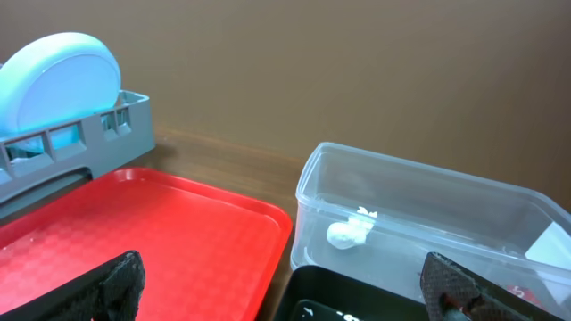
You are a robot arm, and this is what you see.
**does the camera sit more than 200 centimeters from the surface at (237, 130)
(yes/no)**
no

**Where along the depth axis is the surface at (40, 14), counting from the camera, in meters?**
approx. 0.656 meters

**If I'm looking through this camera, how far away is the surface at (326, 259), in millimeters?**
approx. 320 millimeters

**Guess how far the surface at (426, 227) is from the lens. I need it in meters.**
approx. 0.444 meters

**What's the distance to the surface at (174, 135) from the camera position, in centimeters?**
approx. 64.4 centimeters

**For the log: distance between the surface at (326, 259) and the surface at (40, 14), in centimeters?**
approx. 82.0 centimeters

